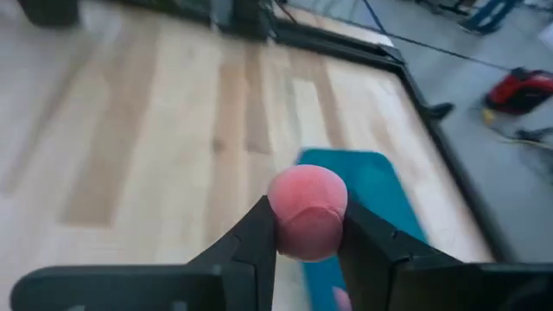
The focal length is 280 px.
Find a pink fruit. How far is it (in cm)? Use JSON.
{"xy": [308, 214], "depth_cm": 8.5}
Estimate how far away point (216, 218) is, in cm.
30.5
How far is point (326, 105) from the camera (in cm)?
49.0
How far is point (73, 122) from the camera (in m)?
0.32
